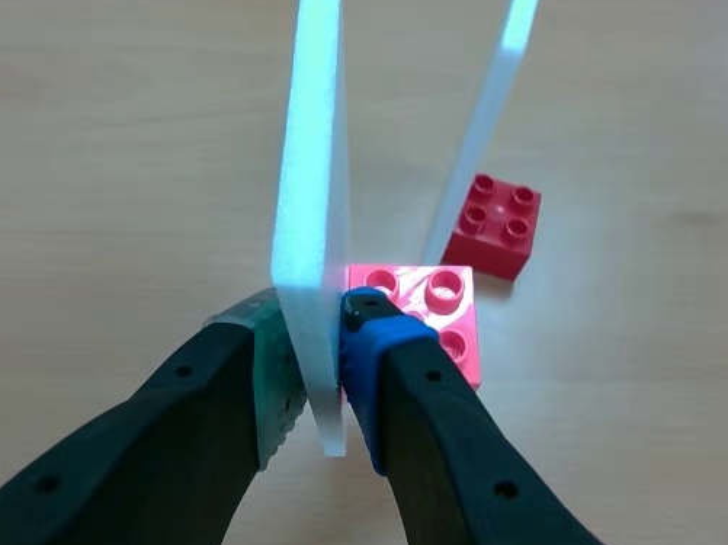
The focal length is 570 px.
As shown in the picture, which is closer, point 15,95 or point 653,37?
point 15,95

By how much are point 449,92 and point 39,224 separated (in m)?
0.195

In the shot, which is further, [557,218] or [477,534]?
[557,218]

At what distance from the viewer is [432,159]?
262mm

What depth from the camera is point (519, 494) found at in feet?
0.205

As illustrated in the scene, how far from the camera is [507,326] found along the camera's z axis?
21.8 centimetres

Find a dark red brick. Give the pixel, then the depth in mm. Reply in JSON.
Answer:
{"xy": [491, 221], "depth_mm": 219}

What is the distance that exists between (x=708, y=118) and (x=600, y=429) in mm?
183

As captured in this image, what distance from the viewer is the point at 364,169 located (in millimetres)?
257

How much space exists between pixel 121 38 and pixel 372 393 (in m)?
0.273

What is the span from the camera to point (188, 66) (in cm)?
28.8

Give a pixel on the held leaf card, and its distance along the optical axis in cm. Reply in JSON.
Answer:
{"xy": [313, 153], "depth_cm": 7.8}

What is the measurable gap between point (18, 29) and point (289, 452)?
0.859 feet

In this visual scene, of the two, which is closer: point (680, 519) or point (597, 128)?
point (680, 519)

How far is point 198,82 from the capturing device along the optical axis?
28.2 cm

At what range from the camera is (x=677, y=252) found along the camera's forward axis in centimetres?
24.0

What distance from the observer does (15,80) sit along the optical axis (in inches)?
10.94

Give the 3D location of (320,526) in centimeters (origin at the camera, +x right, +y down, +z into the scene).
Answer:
(-1.4, 8.1, 17.8)

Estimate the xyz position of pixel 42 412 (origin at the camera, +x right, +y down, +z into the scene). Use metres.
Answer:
(-0.110, 0.048, 0.195)
